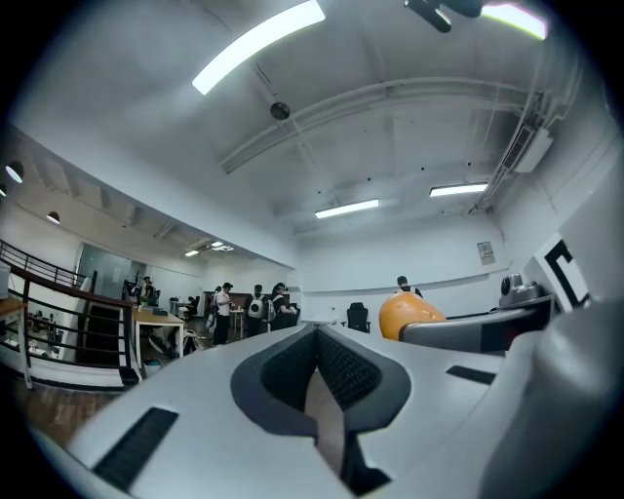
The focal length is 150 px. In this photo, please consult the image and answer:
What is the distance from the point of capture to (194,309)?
5.08m

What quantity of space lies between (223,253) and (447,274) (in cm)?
785.0

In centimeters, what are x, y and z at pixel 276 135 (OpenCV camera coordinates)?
(-58.5, -175.5, 188.1)

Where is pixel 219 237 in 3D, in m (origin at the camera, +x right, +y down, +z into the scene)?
(-1.616, -0.231, 2.261)

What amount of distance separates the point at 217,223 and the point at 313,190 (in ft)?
6.70

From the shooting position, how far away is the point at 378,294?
11.355 feet

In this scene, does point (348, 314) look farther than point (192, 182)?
Yes

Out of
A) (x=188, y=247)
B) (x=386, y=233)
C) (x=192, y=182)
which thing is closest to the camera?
(x=192, y=182)

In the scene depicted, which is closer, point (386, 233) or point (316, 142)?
point (316, 142)

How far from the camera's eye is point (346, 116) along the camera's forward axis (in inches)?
64.75

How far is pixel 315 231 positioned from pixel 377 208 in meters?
1.83

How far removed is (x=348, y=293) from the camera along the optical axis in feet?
12.39

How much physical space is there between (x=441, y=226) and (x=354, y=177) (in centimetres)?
266.0

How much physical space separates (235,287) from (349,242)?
4.67 metres

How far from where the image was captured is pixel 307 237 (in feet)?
15.37

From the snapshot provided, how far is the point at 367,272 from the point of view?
368.7cm

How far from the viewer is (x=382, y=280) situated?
3.48 metres

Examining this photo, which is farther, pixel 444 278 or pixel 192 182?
pixel 444 278

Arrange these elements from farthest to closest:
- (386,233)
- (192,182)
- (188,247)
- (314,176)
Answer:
(188,247) → (386,233) → (314,176) → (192,182)

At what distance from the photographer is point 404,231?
3540mm

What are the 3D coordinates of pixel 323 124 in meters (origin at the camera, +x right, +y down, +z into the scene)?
(0.114, -1.743, 1.662)

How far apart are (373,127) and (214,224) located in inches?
116.69

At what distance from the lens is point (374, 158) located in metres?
2.28
